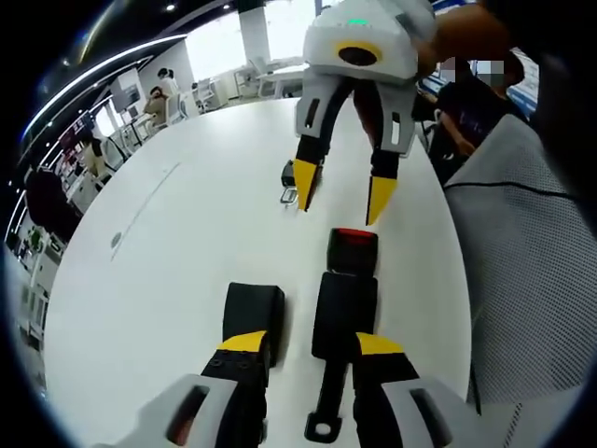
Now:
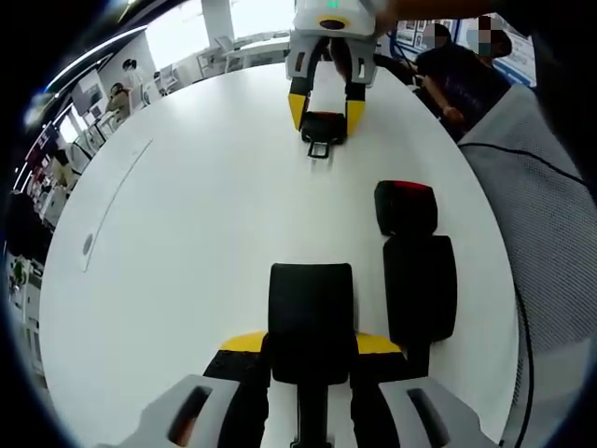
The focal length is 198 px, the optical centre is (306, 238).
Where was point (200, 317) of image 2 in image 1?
[187, 303]
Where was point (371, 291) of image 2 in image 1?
[306, 312]
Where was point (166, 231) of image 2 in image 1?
[179, 239]
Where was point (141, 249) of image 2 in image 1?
[159, 249]
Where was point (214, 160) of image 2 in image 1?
[224, 191]
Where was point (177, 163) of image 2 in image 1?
[197, 187]
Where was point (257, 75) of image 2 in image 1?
[281, 109]
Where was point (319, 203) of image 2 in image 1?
[287, 239]
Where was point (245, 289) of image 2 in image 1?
[221, 291]
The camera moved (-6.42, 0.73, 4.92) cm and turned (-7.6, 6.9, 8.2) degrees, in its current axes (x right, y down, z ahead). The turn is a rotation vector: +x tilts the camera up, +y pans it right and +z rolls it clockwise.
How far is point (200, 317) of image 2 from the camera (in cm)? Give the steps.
Same point in image 1: (187, 303)
Lens distortion: too large to triangulate
Depth ≈ 13.6 cm
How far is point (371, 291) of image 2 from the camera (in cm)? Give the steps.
Same point in image 1: (306, 312)
Lens distortion: small
Without the rotation = (306, 312) rotated by (7.6, -6.9, -8.2) degrees = (291, 285)
Shift in x = 291 - 371 = -80 px
Pixels from centre = 291 - 306 = -15 px
Depth = (focal length · move right - pixels from centre · move ahead) / shift = (198 · (-6.42) - (-15) · 4.92) / (-80) = (-1271.16 - (-73.8)) / (-80) = -1197.36 / (-80) = 15.0 cm
